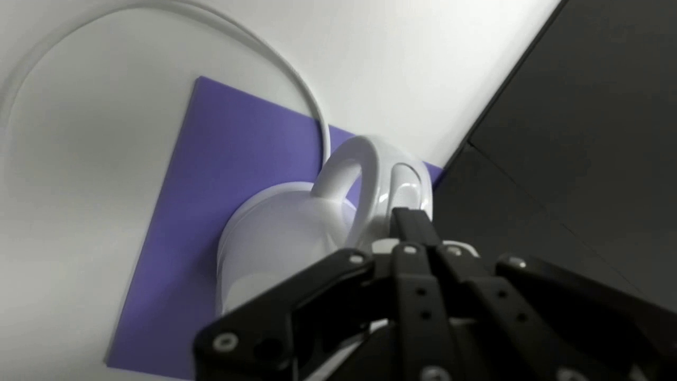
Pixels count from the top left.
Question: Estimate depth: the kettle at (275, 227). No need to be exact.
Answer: 10 inches

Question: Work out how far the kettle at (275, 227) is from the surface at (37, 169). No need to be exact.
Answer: 7 inches

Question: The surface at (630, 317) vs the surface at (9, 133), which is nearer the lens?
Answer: the surface at (630, 317)

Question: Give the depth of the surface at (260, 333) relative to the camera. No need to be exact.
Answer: 4 inches

